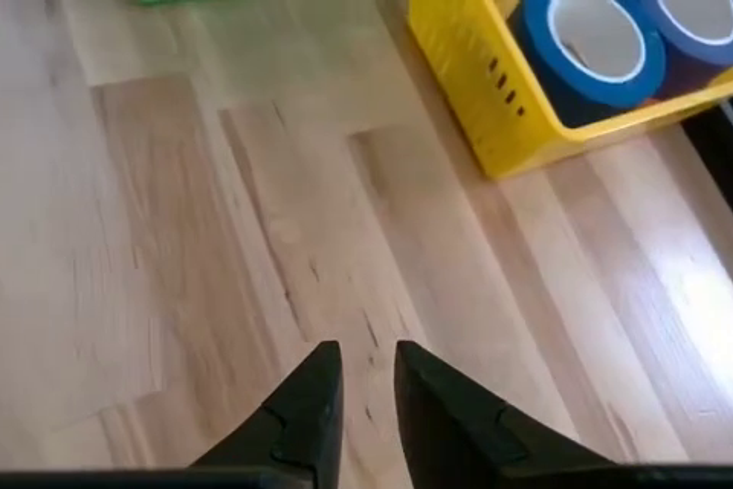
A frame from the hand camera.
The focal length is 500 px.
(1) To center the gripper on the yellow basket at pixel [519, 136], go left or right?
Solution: right
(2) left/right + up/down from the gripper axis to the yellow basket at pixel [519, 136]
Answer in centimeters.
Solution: right 6.0, up 4.0
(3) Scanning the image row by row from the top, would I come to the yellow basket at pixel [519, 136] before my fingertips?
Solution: yes
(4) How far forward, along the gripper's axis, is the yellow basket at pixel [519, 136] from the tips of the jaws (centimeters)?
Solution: 9.3
